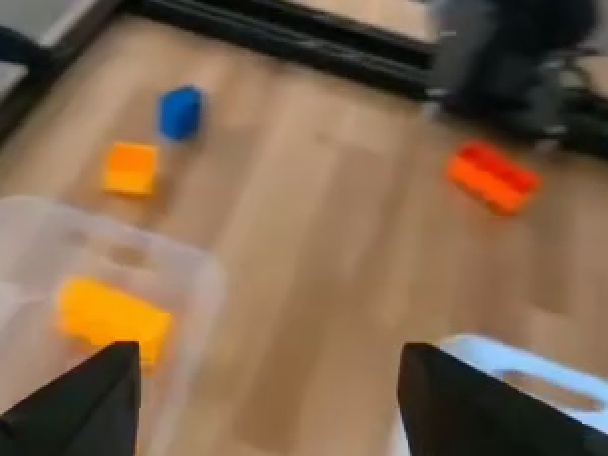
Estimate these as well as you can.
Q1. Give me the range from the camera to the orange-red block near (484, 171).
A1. 0.514 m.

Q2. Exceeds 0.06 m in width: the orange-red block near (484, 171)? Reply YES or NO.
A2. NO.

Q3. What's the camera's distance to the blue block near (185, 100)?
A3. 0.511 m.

